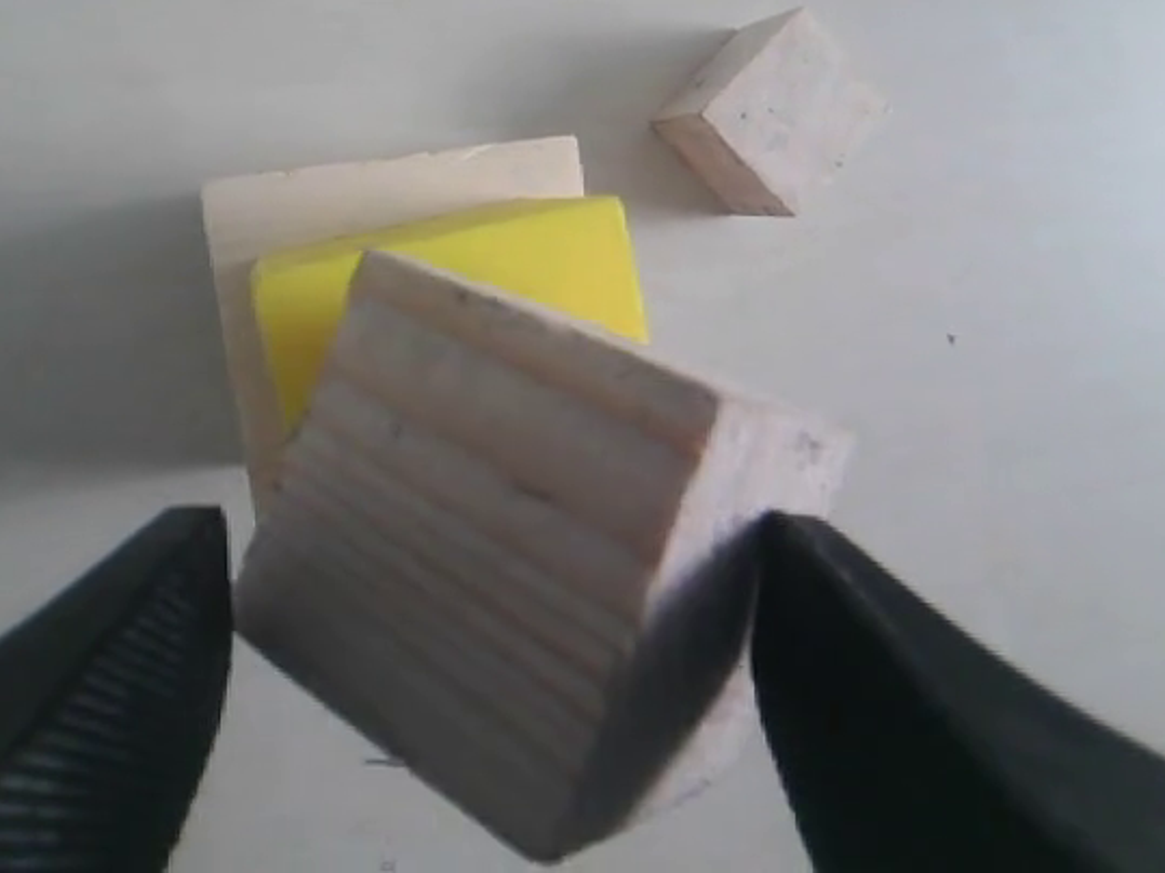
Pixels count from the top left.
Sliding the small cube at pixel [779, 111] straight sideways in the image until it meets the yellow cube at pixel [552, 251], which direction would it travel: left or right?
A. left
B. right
A.
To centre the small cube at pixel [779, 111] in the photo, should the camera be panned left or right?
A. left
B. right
B.
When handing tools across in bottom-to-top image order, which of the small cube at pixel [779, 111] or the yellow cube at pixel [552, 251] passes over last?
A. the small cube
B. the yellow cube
A.
